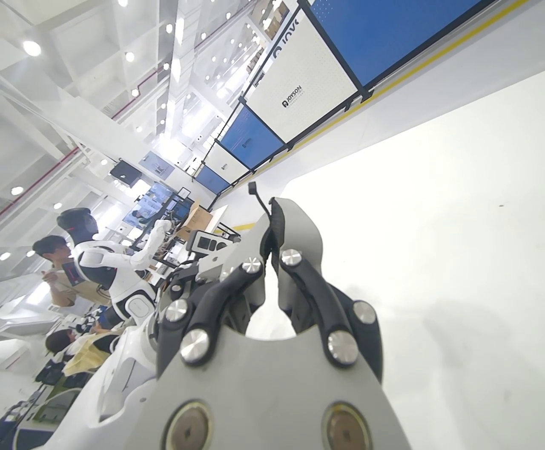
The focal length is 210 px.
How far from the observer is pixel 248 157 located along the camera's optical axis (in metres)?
3.86

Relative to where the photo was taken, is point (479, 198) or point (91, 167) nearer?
point (479, 198)

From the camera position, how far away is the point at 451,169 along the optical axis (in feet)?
0.94

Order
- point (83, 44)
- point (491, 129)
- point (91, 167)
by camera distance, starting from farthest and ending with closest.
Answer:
point (91, 167) → point (83, 44) → point (491, 129)

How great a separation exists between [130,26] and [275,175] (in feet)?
14.65

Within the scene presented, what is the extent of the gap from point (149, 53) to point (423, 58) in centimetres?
558.2

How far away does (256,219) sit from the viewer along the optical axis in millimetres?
2517

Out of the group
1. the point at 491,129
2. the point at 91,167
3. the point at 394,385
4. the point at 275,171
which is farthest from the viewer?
the point at 91,167

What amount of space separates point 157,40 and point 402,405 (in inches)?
255.34

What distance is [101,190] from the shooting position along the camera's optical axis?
4633 millimetres

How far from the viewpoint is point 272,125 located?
116.43 inches

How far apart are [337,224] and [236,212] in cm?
307.3

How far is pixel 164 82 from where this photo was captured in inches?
194.58

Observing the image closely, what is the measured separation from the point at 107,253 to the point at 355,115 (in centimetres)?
248.9

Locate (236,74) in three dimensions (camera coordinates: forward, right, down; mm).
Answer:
(5235, -1069, -3834)

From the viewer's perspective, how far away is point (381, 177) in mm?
387

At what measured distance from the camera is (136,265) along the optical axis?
4.436ft

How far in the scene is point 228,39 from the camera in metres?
4.99

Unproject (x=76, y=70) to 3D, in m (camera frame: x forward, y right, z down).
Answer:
(3.603, -3.844, -2.768)

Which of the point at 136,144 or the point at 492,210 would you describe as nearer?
the point at 492,210

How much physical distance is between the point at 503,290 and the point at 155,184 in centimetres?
572.7

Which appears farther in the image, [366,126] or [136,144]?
[136,144]

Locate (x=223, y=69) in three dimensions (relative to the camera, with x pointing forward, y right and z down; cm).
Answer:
(521.6, -143.0, -397.6)
